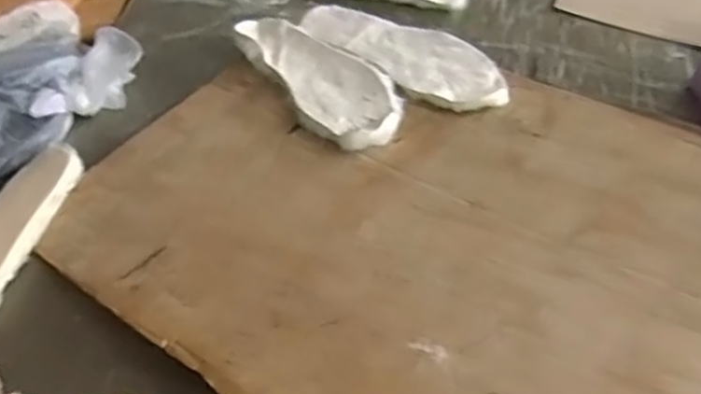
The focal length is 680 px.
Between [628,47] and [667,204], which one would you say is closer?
[667,204]

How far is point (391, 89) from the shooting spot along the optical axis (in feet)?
2.486

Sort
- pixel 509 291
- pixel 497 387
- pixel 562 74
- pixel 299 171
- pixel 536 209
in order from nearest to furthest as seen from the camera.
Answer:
1. pixel 497 387
2. pixel 509 291
3. pixel 536 209
4. pixel 299 171
5. pixel 562 74

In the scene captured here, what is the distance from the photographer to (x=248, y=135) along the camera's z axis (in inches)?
29.86

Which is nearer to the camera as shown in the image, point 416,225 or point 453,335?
point 453,335

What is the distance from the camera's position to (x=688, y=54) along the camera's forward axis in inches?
34.32

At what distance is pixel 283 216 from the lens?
2.181 feet

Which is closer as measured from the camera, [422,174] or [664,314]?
[664,314]

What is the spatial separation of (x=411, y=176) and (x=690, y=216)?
254 millimetres

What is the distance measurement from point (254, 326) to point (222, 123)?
0.282 m

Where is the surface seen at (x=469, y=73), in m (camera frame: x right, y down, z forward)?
(0.129, -0.134, 0.756)

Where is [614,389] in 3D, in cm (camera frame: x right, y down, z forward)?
(19.6, 14.3, 50.9)

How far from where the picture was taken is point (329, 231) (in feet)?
2.129

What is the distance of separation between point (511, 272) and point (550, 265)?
0.034 m

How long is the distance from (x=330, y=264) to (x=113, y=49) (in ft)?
1.257

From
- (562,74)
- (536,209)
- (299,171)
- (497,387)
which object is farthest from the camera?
(562,74)

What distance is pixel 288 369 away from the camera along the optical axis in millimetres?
552

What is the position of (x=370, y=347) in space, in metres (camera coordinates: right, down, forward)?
(0.016, 0.124, 0.556)

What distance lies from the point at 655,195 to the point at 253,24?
50.7 cm

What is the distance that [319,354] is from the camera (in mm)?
556

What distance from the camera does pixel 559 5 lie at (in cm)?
93.3

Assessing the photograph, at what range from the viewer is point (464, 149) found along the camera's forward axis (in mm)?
710

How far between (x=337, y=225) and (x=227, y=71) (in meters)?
0.285
